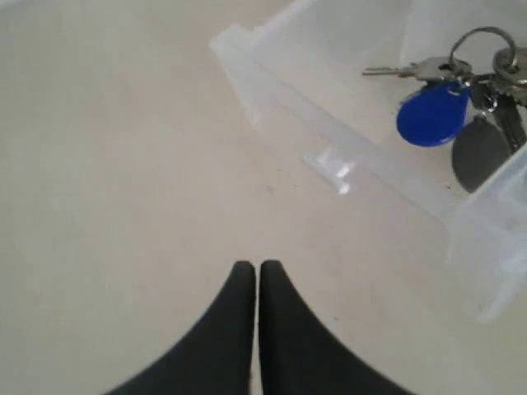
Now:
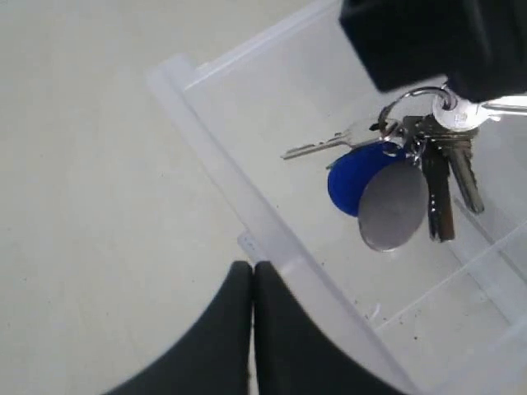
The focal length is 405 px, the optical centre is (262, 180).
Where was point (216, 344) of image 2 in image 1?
on the gripper
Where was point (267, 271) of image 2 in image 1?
on the gripper
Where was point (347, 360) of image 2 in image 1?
on the gripper
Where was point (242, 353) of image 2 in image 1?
on the gripper
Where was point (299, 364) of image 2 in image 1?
on the gripper
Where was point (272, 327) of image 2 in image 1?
on the gripper
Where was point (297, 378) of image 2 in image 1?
on the gripper
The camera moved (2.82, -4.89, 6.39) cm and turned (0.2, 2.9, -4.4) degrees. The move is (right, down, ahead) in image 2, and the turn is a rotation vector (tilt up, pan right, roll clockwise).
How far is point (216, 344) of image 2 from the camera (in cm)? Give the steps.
Same point in image 1: it moves with the camera, so can't triangulate
Estimated depth ~ 7.4 cm
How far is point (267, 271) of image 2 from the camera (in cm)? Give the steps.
Same point in image 1: it moves with the camera, so can't triangulate
Estimated depth ~ 10.8 cm
